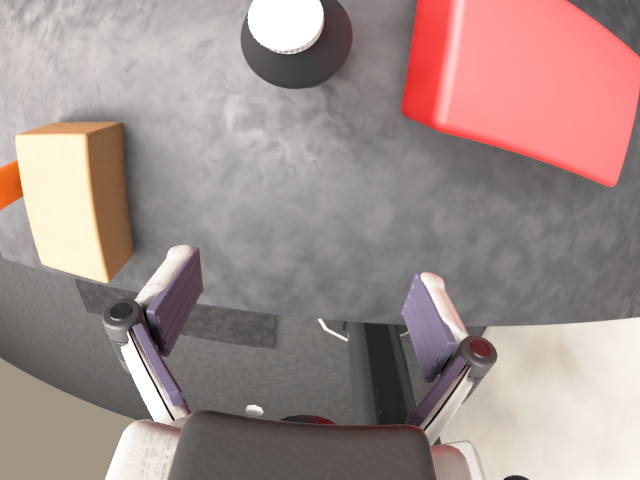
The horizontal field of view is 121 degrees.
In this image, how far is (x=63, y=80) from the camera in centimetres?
30.2

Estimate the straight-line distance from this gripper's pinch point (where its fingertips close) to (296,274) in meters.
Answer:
0.330

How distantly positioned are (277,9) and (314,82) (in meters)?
0.073

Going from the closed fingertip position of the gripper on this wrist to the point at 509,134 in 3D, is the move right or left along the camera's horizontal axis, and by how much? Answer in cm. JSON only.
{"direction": "right", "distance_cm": 18.0}

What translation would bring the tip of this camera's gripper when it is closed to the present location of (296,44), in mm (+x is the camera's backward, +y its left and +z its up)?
(6, 5, 115)

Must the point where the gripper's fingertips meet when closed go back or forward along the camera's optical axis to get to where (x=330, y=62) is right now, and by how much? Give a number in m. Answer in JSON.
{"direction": "forward", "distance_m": 0.042}

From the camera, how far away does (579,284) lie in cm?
48.0

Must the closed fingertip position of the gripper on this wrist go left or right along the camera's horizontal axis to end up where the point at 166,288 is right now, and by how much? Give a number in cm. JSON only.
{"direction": "left", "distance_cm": 4.9}

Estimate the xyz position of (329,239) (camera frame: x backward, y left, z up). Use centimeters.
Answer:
(-43.2, -1.3, 0.1)

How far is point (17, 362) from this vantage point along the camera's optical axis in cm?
235.0

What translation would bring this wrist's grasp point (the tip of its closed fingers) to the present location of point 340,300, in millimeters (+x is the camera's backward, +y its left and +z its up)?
(-351, -40, -79)

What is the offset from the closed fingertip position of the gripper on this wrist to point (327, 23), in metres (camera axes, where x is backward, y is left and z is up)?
(-0.019, -0.011, 0.151)

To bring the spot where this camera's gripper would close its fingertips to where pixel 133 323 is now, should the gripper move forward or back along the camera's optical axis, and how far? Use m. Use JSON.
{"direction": "back", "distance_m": 0.054}

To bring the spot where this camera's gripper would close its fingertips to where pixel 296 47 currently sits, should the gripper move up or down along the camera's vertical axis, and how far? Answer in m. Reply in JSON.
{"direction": "up", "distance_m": 0.114}

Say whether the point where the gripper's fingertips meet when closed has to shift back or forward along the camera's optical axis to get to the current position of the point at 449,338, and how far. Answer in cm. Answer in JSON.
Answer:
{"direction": "back", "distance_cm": 4.0}

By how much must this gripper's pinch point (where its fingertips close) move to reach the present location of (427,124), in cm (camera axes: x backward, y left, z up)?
(-12.1, -10.6, 12.6)

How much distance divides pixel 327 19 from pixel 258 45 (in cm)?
4.6

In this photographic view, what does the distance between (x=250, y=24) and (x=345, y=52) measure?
78mm

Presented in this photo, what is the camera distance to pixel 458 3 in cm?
17.9

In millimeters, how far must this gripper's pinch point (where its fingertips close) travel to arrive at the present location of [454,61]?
214
